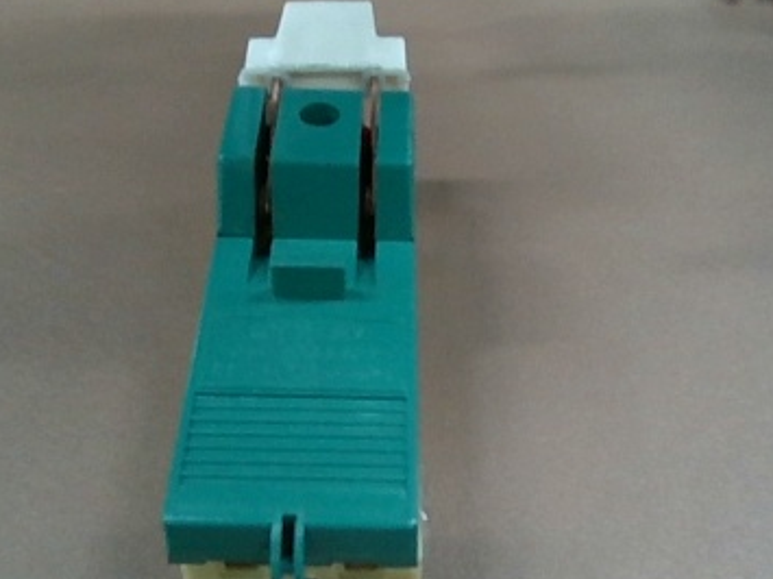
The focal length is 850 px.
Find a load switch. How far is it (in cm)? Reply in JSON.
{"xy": [299, 379], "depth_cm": 15.8}
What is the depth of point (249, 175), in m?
0.173
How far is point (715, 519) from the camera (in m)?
0.176
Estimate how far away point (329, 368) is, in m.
0.160
